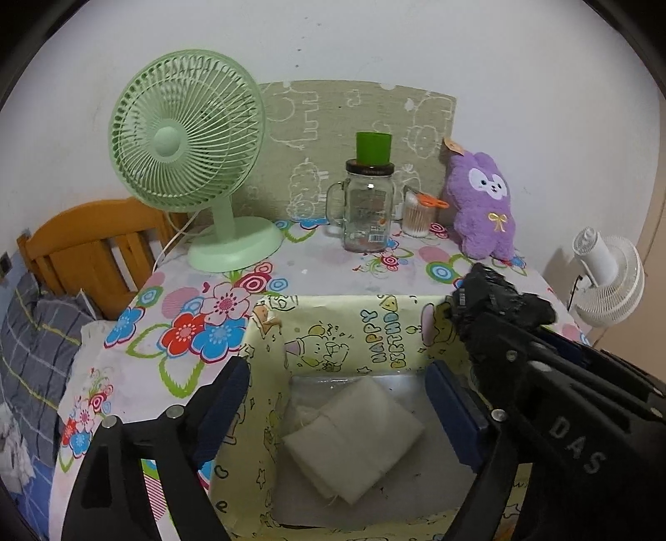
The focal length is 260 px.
Along the camera's viewing axis, the green cup at (373, 147) is 12.4 in out.
Out of the open box at (266, 357) and the purple plush rabbit at (483, 207), closest to the camera is the open box.
The spot at (267, 349) is at a depth of 6.4 in.
The pale green desk fan at (187, 142) is at a depth of 8.2 in.
The camera is separated from the folded white cloth at (354, 437) by 6.1 in.
In camera coordinates, the handle at (329, 202) has a depth of 19.0 in.
Of the spot at (281, 506) and the green patterned board at (354, 107), the one sitting further away is the green patterned board at (354, 107).
